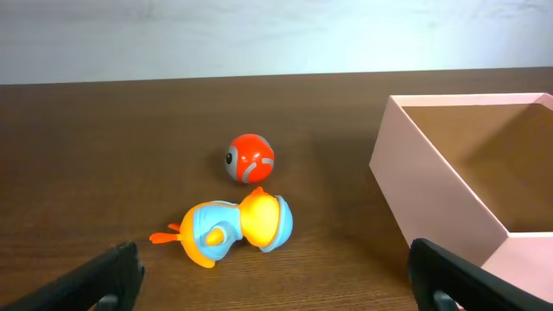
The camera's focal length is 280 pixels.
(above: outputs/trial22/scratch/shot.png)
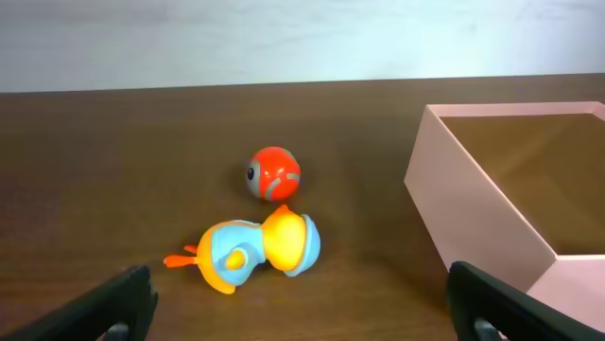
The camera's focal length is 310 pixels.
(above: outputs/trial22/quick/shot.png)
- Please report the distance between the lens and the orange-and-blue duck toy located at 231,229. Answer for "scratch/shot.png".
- Roughly 24.0cm.
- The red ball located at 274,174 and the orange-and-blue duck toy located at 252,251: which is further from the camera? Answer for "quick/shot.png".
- That would be the red ball.
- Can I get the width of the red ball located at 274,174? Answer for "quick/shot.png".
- About 5.5cm.
